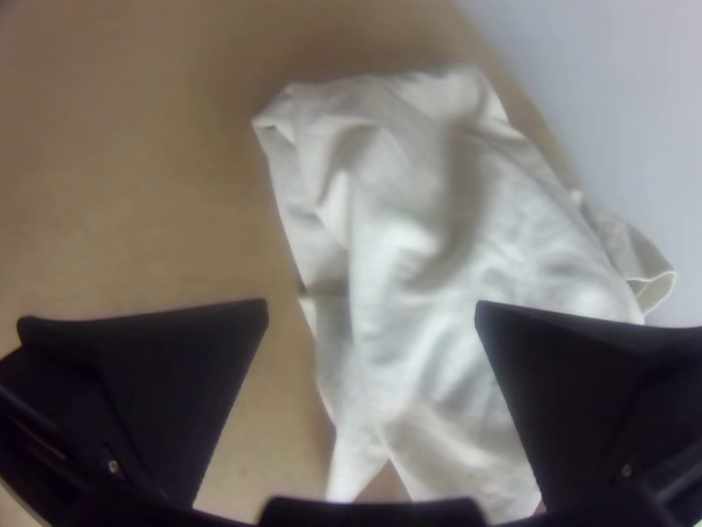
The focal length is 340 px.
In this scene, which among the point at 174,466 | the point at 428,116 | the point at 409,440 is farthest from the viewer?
the point at 428,116

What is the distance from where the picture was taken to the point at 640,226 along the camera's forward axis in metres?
0.317

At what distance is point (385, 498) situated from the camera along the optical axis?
0.149m

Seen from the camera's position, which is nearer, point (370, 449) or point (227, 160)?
point (370, 449)

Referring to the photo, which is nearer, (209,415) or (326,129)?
(209,415)

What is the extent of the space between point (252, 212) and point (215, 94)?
90 mm

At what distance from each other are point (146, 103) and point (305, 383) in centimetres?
19.3

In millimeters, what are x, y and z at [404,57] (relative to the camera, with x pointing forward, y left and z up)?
(254, -45, 182)

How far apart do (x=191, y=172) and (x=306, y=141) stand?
75mm

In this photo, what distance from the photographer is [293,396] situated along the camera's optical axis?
0.155 meters

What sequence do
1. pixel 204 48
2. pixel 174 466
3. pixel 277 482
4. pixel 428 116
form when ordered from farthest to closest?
pixel 204 48 → pixel 428 116 → pixel 277 482 → pixel 174 466

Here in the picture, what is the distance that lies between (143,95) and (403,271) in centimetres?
19.8

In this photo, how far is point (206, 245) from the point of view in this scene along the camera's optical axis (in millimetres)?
162

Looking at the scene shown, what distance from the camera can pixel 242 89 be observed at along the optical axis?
0.636 ft

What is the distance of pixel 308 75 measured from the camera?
213mm

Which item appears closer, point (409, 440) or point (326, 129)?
point (409, 440)

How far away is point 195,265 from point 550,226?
175 mm

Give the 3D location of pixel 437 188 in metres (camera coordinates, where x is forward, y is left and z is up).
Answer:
(0.141, -0.038, 0.032)

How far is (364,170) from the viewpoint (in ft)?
0.435

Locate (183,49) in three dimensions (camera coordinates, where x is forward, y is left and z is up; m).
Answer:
(0.188, 0.129, 0.153)

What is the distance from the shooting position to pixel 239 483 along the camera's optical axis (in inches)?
5.21

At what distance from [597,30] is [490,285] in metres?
0.421

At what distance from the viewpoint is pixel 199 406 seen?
7.1 cm
